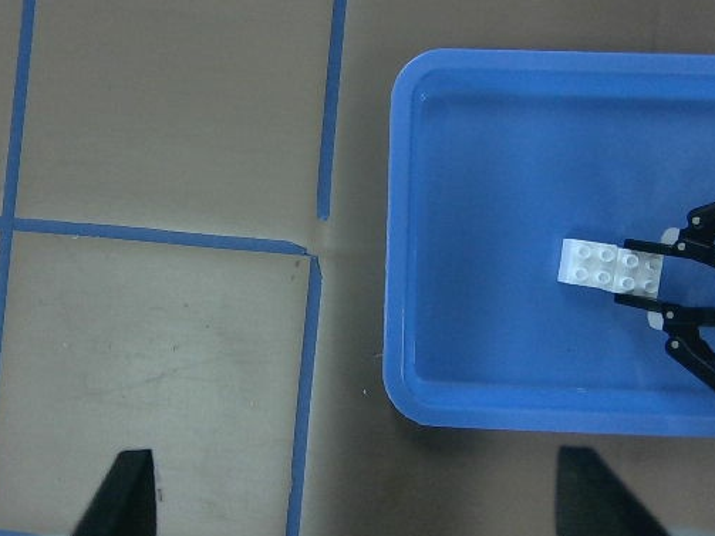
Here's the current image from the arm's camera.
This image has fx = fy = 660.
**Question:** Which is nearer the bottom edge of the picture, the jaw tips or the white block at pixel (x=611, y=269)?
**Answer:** the jaw tips

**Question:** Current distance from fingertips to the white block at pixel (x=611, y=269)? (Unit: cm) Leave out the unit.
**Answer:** 37.0

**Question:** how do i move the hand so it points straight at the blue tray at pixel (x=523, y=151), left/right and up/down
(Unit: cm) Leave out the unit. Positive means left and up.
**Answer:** -14.7, +7.0

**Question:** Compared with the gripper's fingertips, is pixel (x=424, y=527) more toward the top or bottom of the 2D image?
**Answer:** bottom

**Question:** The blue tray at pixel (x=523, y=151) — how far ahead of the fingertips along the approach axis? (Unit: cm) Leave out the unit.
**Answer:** 34.5

